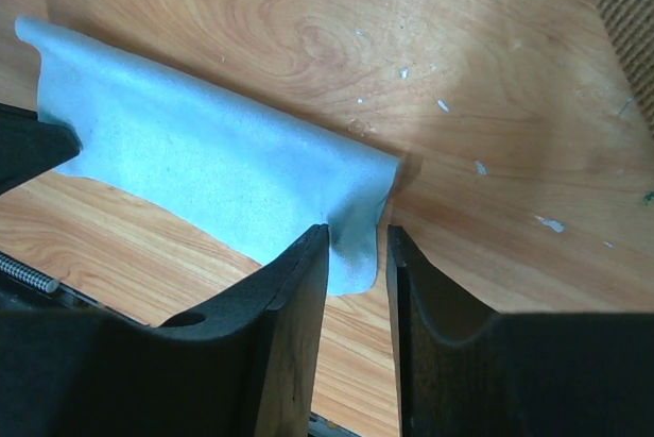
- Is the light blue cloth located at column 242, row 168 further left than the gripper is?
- Yes
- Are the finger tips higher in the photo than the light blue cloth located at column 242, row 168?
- No.
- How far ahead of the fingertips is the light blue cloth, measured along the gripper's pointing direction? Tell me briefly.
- 2.3 centimeters in the pointing direction.
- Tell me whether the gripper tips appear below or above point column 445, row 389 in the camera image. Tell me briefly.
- The gripper tips appear above point column 445, row 389 in the camera image.
